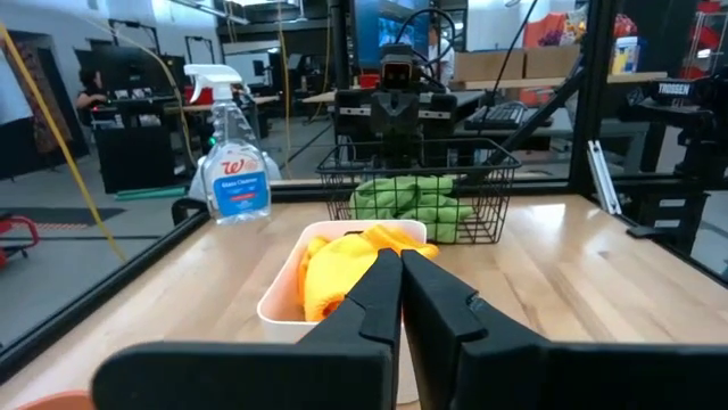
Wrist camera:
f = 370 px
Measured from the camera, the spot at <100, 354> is 14.1 in away.
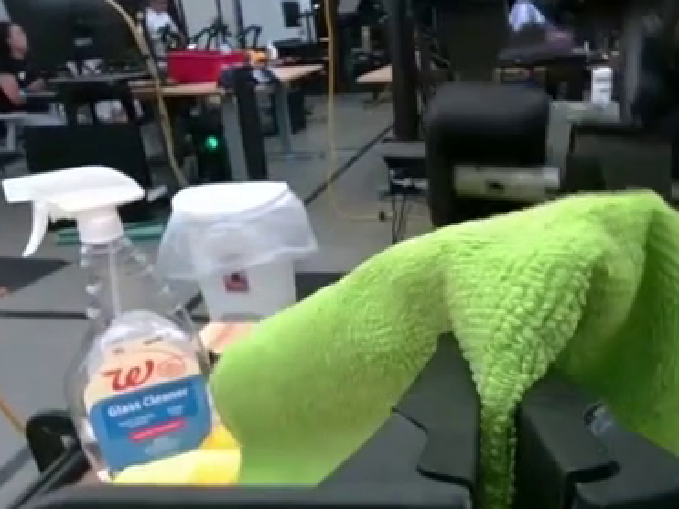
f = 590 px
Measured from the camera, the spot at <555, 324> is 3.3 in away.
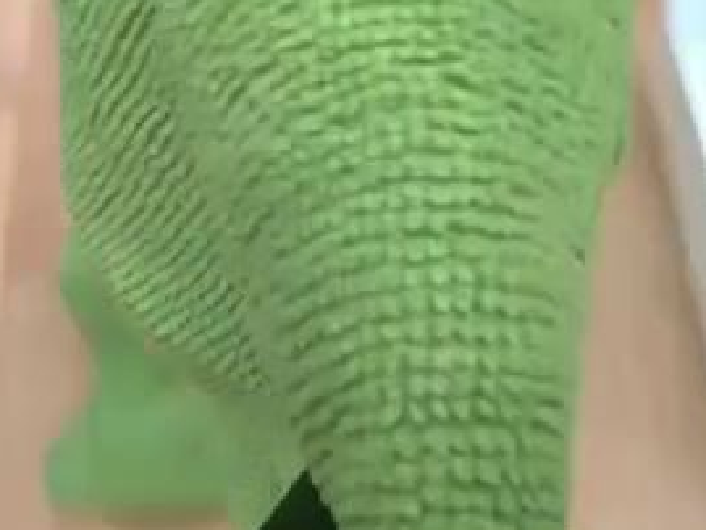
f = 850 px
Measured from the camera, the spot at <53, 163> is 16.3 in away.
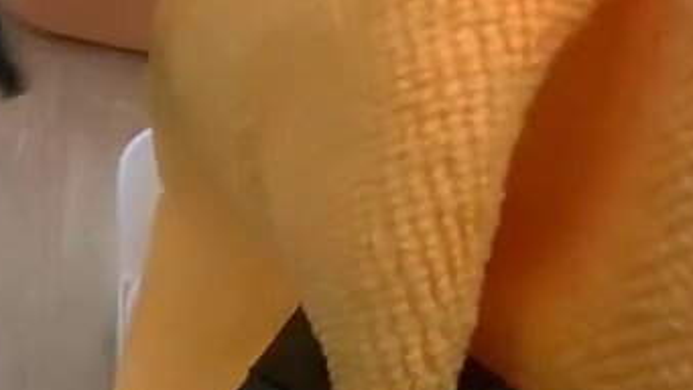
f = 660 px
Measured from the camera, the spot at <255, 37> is 3.7 in away.
